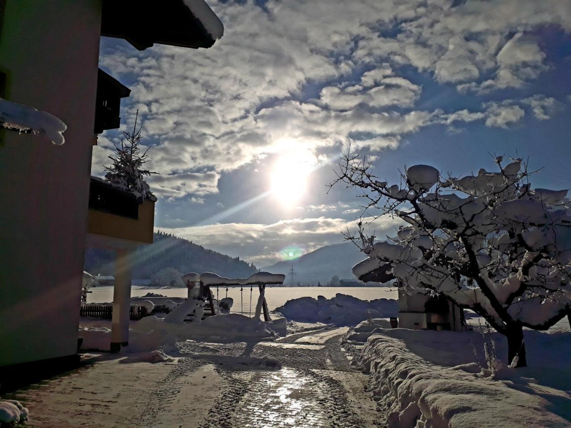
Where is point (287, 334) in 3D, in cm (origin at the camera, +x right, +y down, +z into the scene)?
(10, 625, 2011)

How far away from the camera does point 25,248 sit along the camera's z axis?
740cm

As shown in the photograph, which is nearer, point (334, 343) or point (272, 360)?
point (272, 360)

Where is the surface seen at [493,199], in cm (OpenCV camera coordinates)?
(388, -28, 724)

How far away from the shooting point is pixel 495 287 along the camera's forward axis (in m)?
7.47

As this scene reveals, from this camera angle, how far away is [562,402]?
431 centimetres

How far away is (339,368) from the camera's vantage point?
10195 mm

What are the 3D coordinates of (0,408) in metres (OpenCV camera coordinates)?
(-3.11, 2.12, 4.23)

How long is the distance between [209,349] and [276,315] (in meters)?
20.0

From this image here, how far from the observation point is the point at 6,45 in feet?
24.0

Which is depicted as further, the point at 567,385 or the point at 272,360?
the point at 272,360

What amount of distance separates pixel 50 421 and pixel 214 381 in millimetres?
3494

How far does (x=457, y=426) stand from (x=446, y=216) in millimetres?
3873

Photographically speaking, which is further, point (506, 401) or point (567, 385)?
point (567, 385)

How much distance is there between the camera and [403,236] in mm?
9383

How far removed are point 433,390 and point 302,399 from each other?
2547 millimetres

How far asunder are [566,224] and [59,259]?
9810mm

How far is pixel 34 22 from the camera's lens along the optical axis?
7898 mm

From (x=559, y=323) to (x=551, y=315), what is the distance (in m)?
15.1

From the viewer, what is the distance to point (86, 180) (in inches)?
361

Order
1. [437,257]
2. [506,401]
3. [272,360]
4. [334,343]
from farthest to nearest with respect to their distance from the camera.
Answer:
[334,343], [272,360], [437,257], [506,401]

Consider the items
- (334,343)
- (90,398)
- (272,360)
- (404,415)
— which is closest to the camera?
(404,415)

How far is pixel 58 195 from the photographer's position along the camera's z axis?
8250 mm
